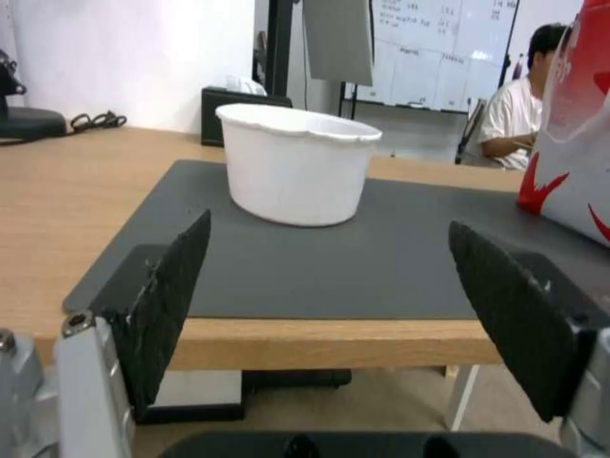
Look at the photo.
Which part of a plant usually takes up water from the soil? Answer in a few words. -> The roots
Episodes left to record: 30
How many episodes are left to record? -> There are 30 episodes left to record.
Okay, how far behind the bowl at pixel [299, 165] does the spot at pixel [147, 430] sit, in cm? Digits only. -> 67
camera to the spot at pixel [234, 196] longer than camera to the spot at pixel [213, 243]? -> yes
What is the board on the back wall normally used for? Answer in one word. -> Writing
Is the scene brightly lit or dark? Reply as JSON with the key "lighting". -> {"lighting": "bright"}
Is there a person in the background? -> Yes, on the right.
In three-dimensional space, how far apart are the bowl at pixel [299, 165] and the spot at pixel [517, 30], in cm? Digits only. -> 361
